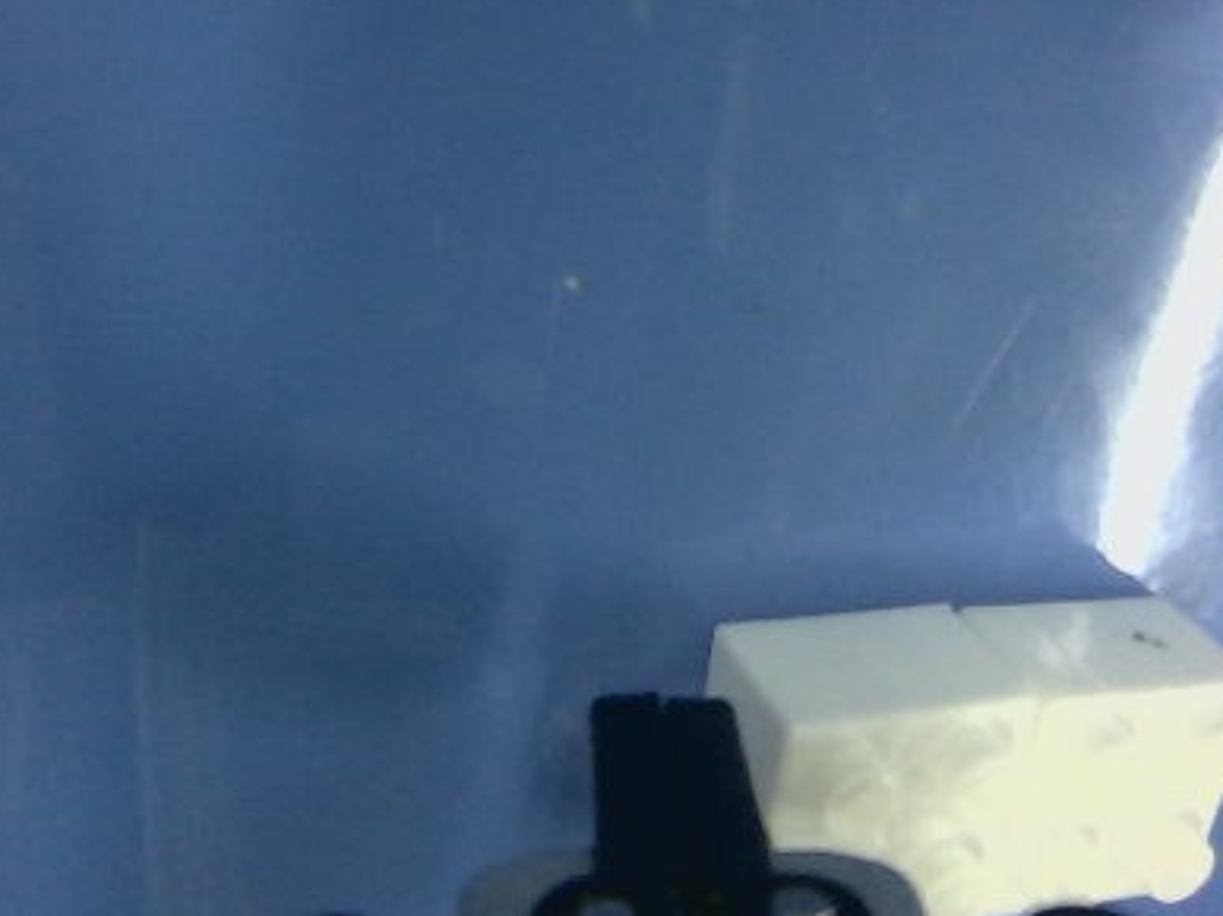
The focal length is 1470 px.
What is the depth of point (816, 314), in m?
0.162
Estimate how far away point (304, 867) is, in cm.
16.6
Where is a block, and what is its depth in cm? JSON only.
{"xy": [1025, 756], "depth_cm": 16.6}
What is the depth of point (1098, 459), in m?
0.183
